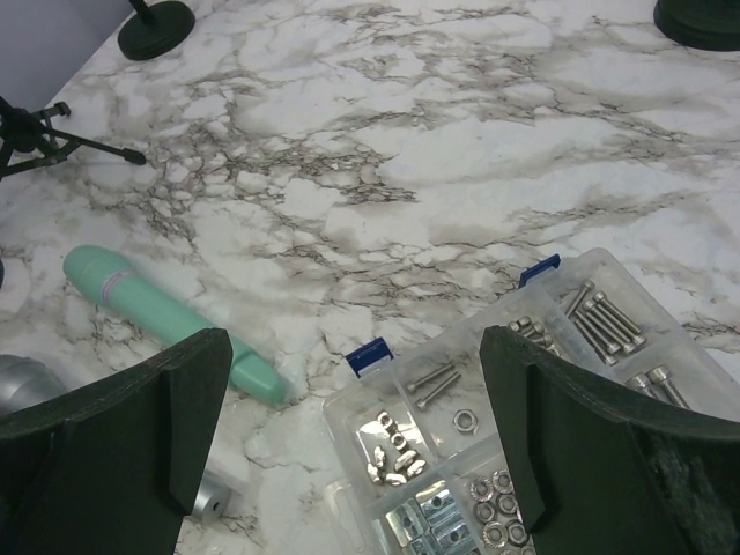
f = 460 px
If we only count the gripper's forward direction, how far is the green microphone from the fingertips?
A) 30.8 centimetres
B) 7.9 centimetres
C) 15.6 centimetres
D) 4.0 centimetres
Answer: C) 15.6 centimetres
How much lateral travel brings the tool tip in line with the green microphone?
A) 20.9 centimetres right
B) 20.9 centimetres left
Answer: B) 20.9 centimetres left
